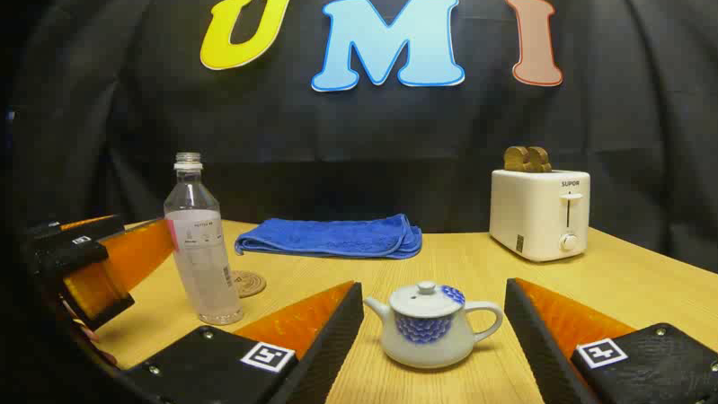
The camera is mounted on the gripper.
Give me the difference in range between pixel (230, 152) and pixel (380, 362), the first being farther. In cm, please. Roughly is fine. Tell me briefly. -> From the camera, pixel (230, 152) is more distant than pixel (380, 362) by 45 cm.
What's the camera's distance to pixel (391, 67)? In cm, please. Roughly is fine. Tell me briefly. -> Looking through the camera, pixel (391, 67) is about 57 cm away.
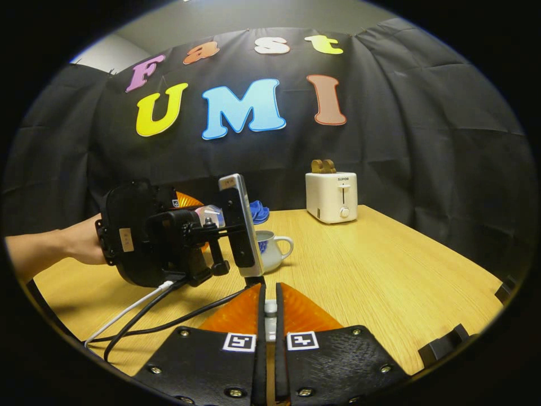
Give me the difference in range between pixel (391, 121) and pixel (392, 224), the first being farther. In cm, please. Roughly is fine. Tell me briefly. -> From the camera, pixel (391, 121) is more distant than pixel (392, 224) by 17 cm.
What's the camera's distance to pixel (367, 253)? In cm, please. Roughly is fine. Tell me briefly. -> Looking through the camera, pixel (367, 253) is about 31 cm away.
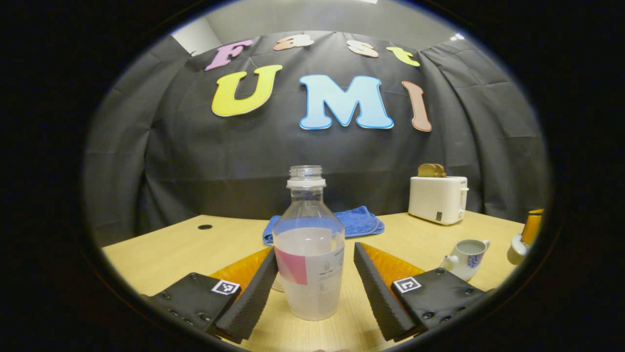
Give me the difference in range between pixel (444, 181) and pixel (307, 180), the first being farther. In cm, please. Roughly is fine. Tell me briefly. -> From the camera, pixel (444, 181) is more distant than pixel (307, 180) by 24 cm.
What's the camera's distance to pixel (437, 115)? In cm, please. Roughly is fine. Tell me briefly. -> Looking through the camera, pixel (437, 115) is about 57 cm away.
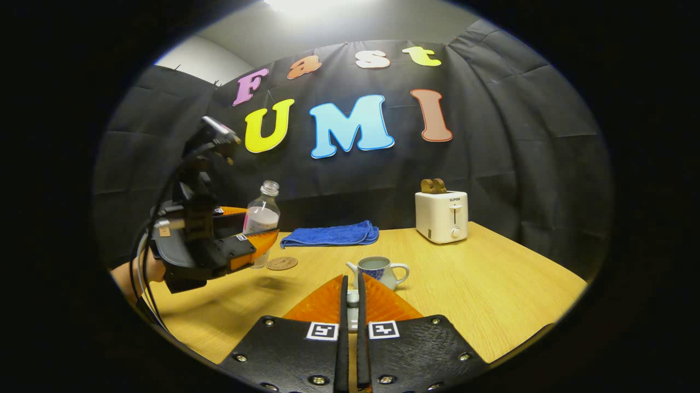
What's the camera's distance to pixel (372, 245)? In cm, please. Roughly is fine. Tell me briefly. -> Looking through the camera, pixel (372, 245) is about 53 cm away.
